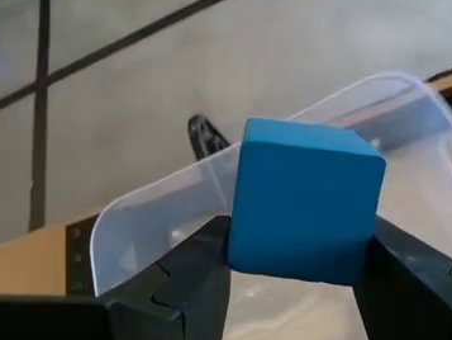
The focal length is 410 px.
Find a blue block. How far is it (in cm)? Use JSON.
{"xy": [308, 196], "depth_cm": 8.4}
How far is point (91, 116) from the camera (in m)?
1.61
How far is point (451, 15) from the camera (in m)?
1.22
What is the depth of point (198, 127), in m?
0.30
